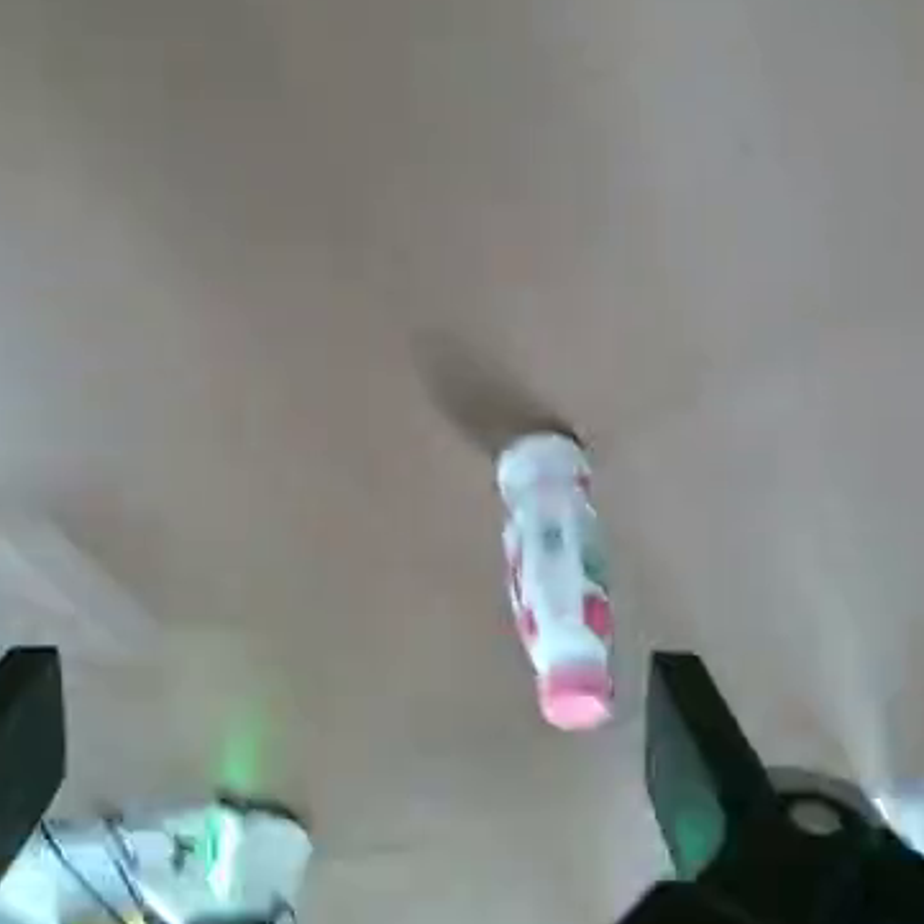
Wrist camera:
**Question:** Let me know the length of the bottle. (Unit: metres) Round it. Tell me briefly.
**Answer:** close to 0.20 m

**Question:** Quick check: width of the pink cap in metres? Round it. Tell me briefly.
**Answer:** Looks like 0.04 m.

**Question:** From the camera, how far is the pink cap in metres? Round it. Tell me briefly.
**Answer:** Depth: 0.59 m.

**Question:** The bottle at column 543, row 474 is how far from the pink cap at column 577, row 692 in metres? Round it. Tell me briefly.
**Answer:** Approximately 0.16 m.

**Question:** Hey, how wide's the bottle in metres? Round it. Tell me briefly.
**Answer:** Maybe 0.06 m.

